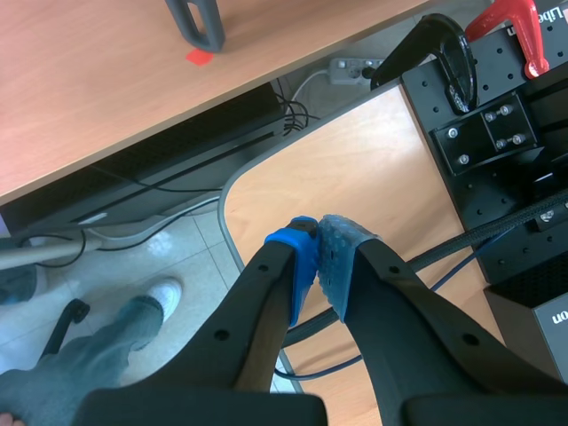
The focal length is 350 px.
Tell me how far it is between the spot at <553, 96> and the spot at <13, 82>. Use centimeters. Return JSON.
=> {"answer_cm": 52.5}
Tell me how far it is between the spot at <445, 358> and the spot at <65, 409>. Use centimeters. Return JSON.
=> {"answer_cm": 76.9}
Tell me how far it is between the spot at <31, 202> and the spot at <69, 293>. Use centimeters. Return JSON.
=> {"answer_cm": 68.3}
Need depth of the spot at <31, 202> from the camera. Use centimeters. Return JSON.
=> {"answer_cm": 52.3}
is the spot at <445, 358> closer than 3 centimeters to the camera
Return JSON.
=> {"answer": false}
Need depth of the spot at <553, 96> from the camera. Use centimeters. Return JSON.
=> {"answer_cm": 28.4}
